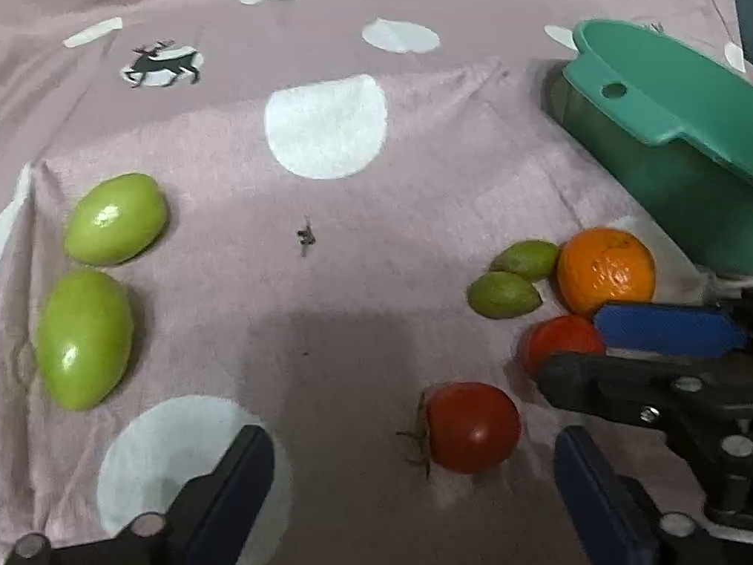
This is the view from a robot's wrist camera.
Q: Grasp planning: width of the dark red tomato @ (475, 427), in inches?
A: 1.2 inches
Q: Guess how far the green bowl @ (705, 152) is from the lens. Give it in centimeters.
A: 15.9 centimeters
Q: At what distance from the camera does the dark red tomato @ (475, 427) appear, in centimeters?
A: 13.2 centimeters
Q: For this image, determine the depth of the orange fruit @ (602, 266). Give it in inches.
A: 6.8 inches
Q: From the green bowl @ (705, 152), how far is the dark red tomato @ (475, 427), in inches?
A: 5.9 inches
